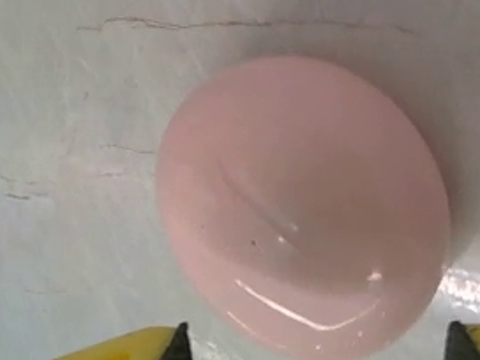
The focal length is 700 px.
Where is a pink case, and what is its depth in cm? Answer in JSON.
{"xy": [302, 207], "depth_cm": 9.6}
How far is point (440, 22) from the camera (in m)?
0.10
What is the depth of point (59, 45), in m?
0.15
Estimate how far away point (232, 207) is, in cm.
10.3
